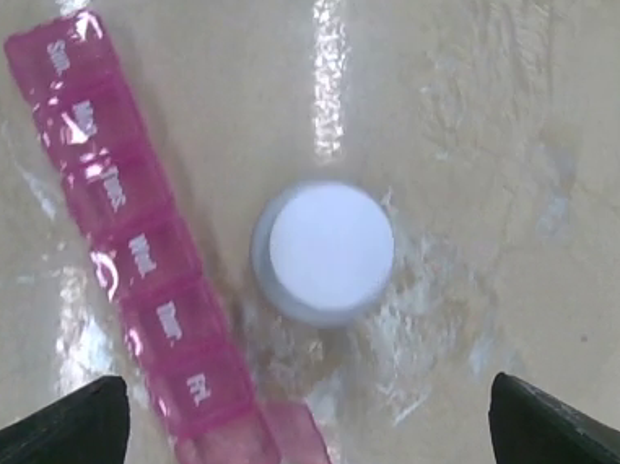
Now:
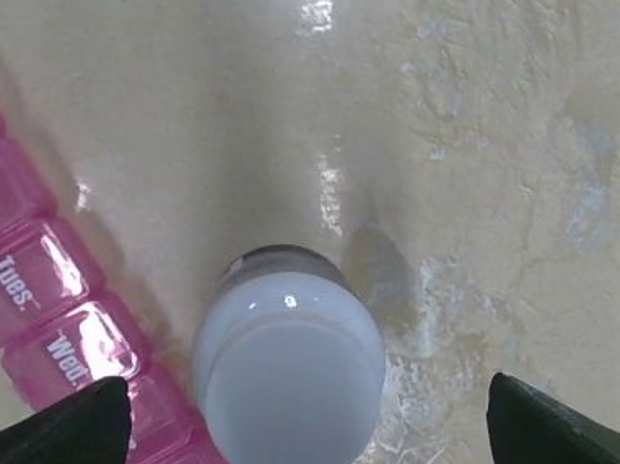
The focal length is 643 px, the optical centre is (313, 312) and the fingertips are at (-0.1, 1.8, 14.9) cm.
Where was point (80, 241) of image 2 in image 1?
[165, 175]
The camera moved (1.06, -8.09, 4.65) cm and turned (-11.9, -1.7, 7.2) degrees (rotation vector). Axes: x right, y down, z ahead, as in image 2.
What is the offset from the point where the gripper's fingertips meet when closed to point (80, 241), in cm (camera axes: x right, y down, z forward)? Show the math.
Match in image 1: (165, 175)
Lens distortion: small
Without the rotation = (165, 175) rotated by (11.9, 1.7, -7.2) degrees = (150, 49)
Shift in y = 49 − 241 = -192 px
Pixels from centre = 49 − 312 = -263 px
Depth = (focal length × move down − pixels from centre × move ahead) / shift = (643 × (-8.09) − (-263) × 4.65) / (-192) = (-5201.87 − (-1222.95)) / (-192) = -3978.92 / (-192) = 20.7 cm
Right of the camera = (x − centre x) × depth / focal length = (80 − 313) × 20.7 / 643 = -7.5 cm
Down from the camera = (y − centre y) × depth / focal length = (241 − 312) × 20.7 / 643 = -2.3 cm
From the fingertips = (right, down, depth) − fingertips = (-7.5, -2.3, 20.7) − (-0.1, 1.8, 14.9) = (-7.4, -4.1, 5.8) cm
If I closed now, would that point be between the fingertips? no
